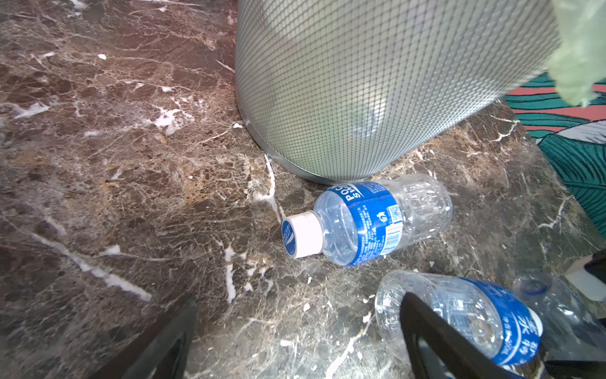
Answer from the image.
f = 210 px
the blue-labelled bottle at column 370, row 223 z distance from camera: 15.8 centimetres
estimated 3D distance, the blue-labelled bottle at column 370, row 223 to the point at column 431, row 29: 11.2 centimetres
viewer distance to the point at column 431, row 29: 9.2 centimetres
closer one (the point at column 487, row 275, the point at column 157, row 171): the point at column 157, row 171
nearer item, the point at column 363, row 66 vs the point at column 62, row 240: the point at column 363, row 66
